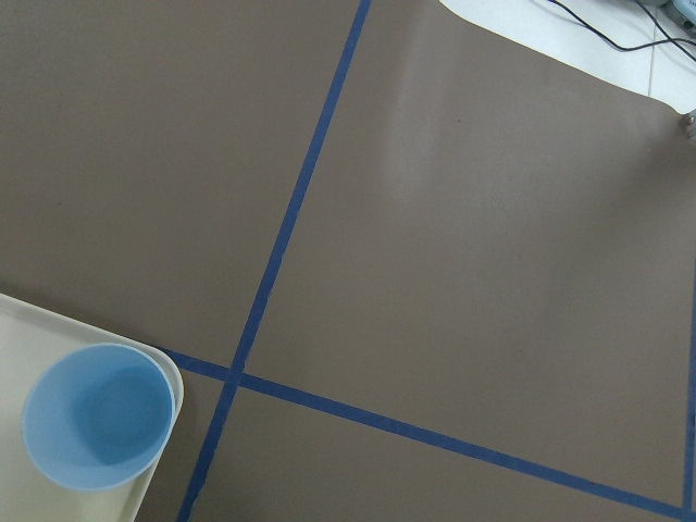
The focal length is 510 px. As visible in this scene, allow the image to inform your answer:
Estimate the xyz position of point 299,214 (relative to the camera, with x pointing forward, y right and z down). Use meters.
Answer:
(0.418, -0.040, -0.041)

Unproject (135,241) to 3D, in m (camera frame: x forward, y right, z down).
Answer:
(0.382, -0.161, -0.017)

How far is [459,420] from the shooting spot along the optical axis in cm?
40.5

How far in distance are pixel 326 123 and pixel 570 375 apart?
30.5 centimetres

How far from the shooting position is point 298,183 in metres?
0.424

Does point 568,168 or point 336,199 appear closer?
point 336,199

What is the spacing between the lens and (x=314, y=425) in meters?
0.378

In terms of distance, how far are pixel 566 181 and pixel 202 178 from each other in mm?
337

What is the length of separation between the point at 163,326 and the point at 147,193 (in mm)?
106

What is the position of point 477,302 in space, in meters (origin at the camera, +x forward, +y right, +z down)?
(0.434, 0.111, 0.033)

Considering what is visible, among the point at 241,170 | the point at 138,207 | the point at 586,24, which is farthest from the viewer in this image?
the point at 586,24

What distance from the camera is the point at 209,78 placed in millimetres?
430

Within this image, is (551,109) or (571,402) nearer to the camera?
(571,402)

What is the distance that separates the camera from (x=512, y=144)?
48.5 centimetres

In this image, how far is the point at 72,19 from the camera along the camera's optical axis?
41.5cm

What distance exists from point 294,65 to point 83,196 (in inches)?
8.25

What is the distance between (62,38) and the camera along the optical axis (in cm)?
40.9

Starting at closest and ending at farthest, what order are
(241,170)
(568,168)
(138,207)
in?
(138,207) → (241,170) → (568,168)

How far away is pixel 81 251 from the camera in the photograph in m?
0.371

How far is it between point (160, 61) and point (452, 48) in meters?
0.274

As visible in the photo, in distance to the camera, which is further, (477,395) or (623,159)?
(623,159)

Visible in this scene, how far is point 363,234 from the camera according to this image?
0.426m

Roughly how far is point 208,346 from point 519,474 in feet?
0.870
